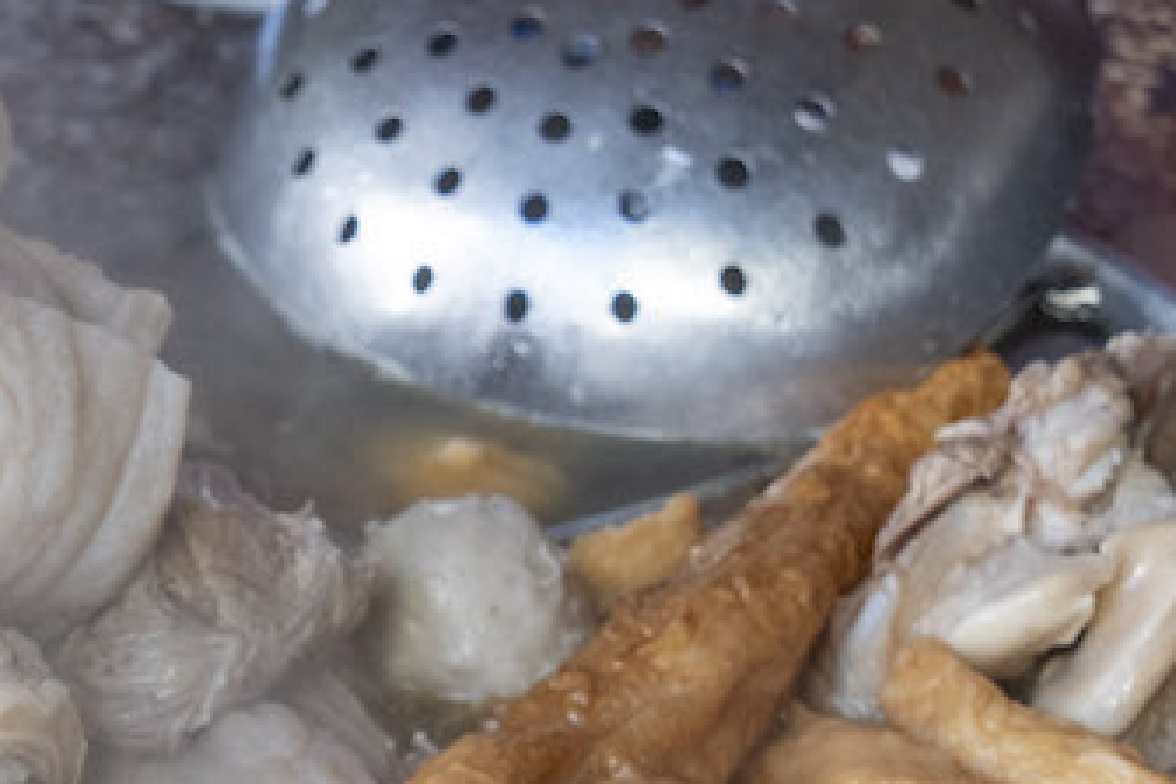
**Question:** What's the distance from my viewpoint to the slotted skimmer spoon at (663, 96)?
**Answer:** about 99 cm

